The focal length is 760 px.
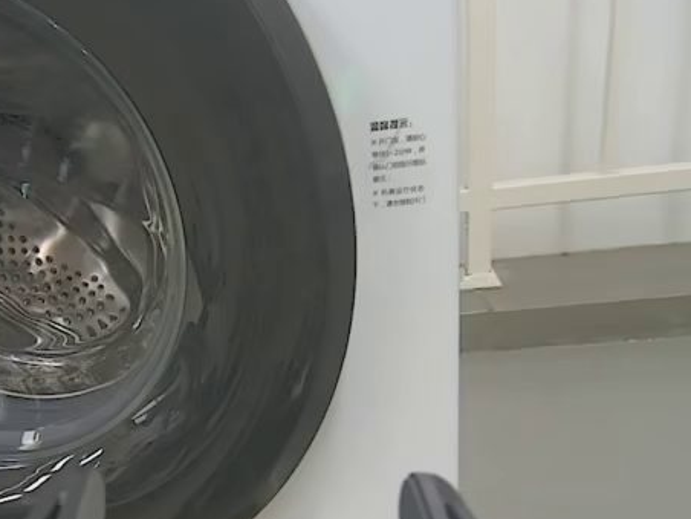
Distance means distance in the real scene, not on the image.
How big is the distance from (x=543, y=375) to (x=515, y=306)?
0.402 ft

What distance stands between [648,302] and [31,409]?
0.949 metres

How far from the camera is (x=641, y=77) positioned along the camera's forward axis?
3.902 feet

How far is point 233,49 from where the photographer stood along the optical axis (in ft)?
1.147

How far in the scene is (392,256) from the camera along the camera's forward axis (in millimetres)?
425

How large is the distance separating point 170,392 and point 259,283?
0.304 feet

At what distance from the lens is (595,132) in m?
1.217

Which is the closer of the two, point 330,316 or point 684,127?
point 330,316

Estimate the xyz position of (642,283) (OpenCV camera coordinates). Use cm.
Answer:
(43.6, 4.2, 121.7)

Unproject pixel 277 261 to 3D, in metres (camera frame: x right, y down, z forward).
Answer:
(-0.035, 0.001, 0.388)

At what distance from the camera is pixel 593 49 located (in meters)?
1.179

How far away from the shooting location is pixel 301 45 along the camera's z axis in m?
0.350

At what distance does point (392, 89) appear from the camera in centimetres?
39.7

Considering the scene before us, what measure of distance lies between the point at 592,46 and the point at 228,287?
0.926 metres

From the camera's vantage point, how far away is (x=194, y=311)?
0.414m

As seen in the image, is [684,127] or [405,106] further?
[684,127]

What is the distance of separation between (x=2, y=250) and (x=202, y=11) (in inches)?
9.08

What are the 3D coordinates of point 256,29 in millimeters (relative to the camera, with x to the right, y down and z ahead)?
(-40, -98, 342)

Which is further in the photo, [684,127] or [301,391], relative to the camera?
[684,127]

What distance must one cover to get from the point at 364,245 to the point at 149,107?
134 millimetres

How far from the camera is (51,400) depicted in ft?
1.567
